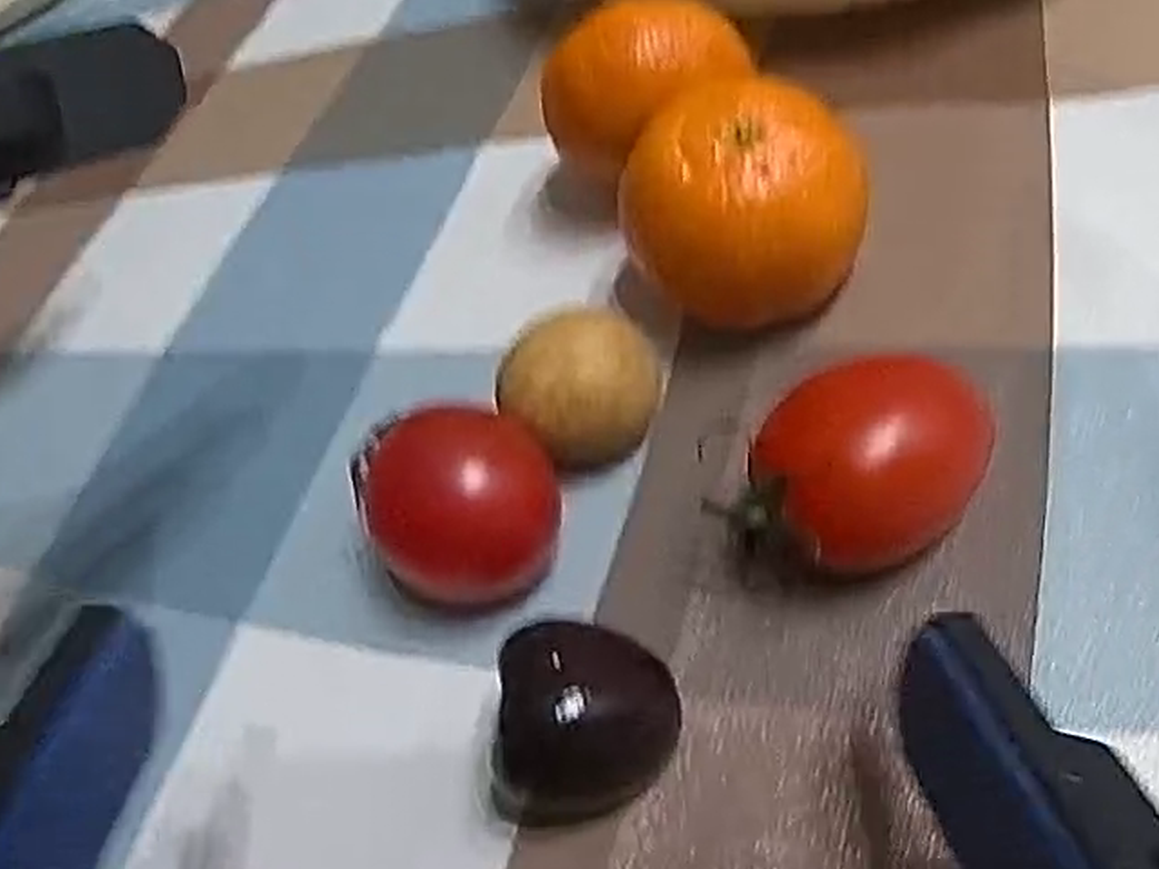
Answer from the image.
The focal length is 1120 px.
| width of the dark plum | 2.5 centimetres |
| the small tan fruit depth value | 17.8 centimetres |
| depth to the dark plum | 13.6 centimetres |
